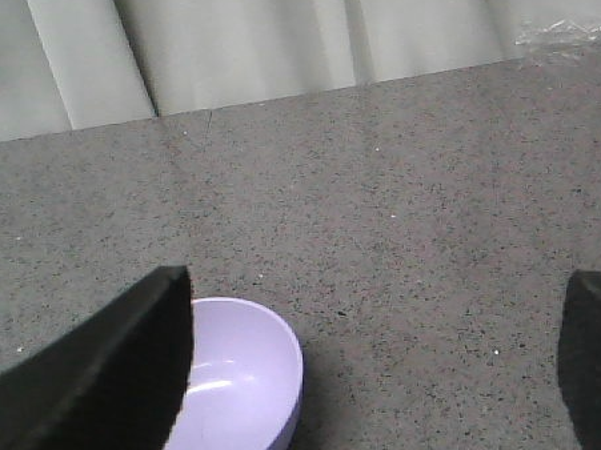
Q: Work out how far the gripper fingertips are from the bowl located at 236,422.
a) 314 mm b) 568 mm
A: a)
